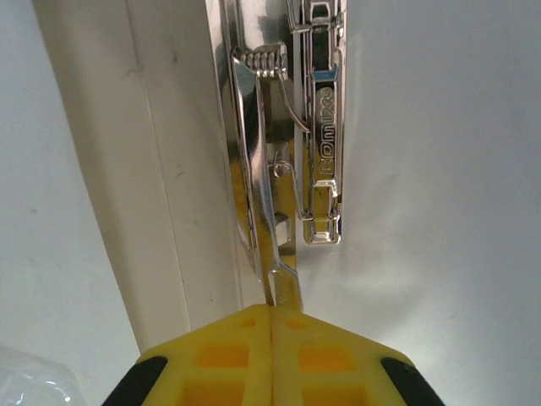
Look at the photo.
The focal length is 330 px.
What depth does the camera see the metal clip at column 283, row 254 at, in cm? ~9.6 cm.
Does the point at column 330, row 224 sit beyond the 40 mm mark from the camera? Yep.
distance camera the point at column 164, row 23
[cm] ~8.0 cm.
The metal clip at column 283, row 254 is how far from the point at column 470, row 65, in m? ~0.068 m.
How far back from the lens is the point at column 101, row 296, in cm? ~11.3 cm.
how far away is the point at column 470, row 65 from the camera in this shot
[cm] ~8.0 cm.
